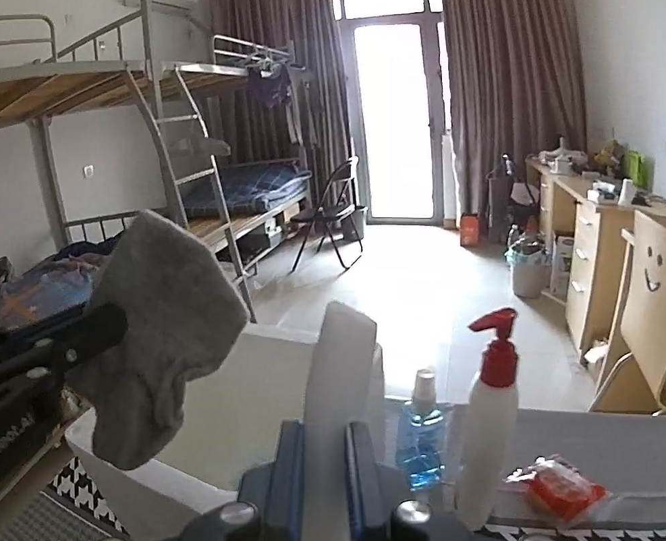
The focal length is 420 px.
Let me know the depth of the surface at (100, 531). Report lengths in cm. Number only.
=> 30.2
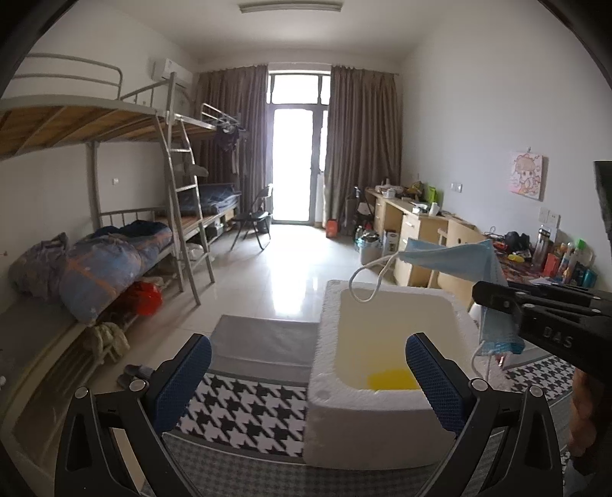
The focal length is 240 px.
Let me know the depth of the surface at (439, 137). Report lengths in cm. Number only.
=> 204.5
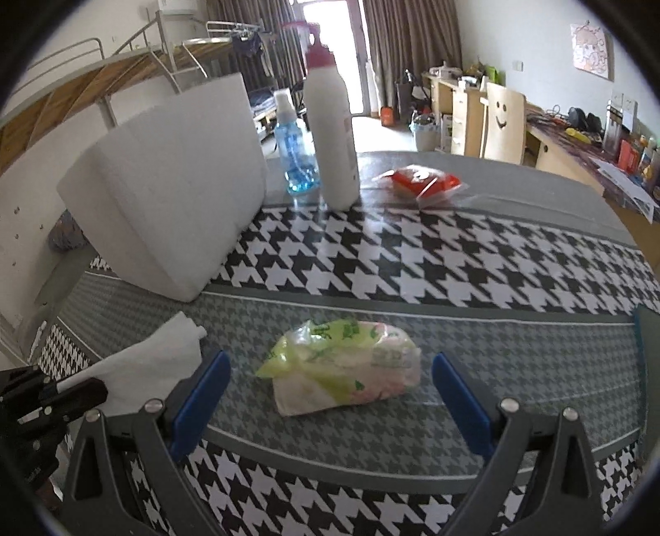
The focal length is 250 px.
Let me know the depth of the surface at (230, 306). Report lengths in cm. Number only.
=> 19.5
